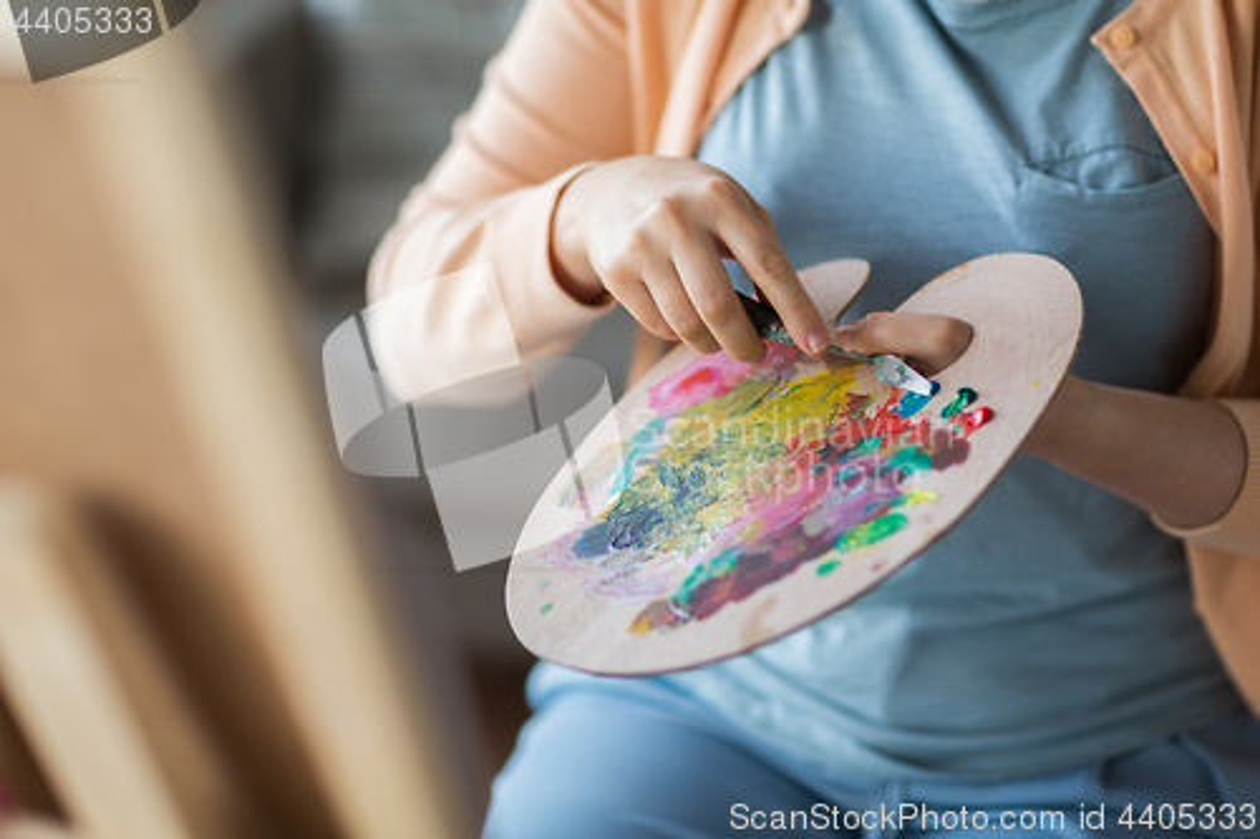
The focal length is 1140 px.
- What is the real-world size of the wooden palette at column 779, row 477 at its longest? [centimeters] Return JSON.
- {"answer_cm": 28.0}
